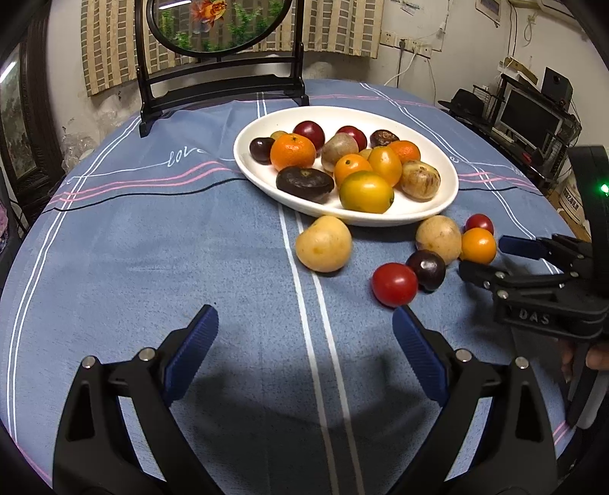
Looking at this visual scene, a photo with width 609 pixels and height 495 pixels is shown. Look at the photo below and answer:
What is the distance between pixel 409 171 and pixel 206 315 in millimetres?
212

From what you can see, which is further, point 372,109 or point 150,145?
point 372,109

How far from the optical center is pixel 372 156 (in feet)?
0.686

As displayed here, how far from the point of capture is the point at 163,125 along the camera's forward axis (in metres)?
0.359

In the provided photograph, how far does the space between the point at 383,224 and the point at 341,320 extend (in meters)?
0.076

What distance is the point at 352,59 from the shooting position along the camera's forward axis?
0.891 metres

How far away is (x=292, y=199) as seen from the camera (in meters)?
0.168

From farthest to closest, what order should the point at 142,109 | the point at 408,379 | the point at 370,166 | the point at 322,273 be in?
the point at 142,109, the point at 370,166, the point at 322,273, the point at 408,379

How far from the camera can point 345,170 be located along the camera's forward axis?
19.2 centimetres

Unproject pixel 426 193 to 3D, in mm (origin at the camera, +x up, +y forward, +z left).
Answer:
(47, 204, -120)

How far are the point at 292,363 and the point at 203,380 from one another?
0.180ft

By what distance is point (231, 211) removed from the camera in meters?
0.205

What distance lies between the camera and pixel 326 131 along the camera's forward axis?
311 mm

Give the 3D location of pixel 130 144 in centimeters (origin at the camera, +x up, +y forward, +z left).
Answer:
(17.8, 31.4, 31.9)

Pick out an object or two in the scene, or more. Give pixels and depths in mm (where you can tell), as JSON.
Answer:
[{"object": "monitor", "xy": [529, 118]}, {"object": "white oval plate", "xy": [438, 208], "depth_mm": 172}, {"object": "orange fruit", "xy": [479, 246], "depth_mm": 158}, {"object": "blue striped tablecloth", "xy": [190, 248], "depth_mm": 172}, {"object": "red tomato", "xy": [395, 285], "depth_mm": 136}, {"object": "dark plum", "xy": [426, 269], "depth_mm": 148}]

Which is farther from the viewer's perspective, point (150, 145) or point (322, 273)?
point (150, 145)

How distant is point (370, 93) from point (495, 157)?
34.4 centimetres

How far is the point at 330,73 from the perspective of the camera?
941mm
